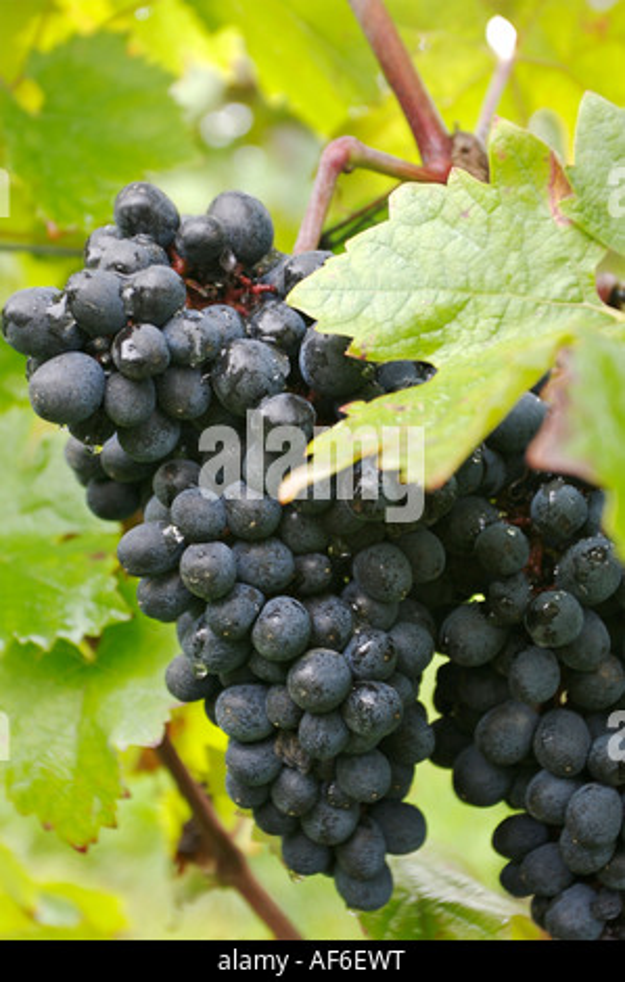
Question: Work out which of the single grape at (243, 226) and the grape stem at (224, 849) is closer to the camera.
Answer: The single grape

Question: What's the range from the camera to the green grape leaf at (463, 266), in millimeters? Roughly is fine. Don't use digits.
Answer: Three hundred forty-seven millimetres

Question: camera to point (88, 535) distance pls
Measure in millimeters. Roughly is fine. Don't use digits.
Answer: Four hundred seventy millimetres

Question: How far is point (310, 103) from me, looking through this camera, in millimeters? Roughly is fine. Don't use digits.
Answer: Five hundred eighty millimetres

